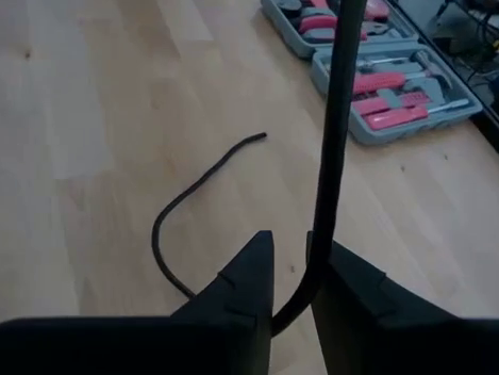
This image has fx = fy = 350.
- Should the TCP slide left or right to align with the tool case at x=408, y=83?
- Looks like right.
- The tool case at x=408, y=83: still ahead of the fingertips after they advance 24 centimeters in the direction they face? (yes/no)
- yes
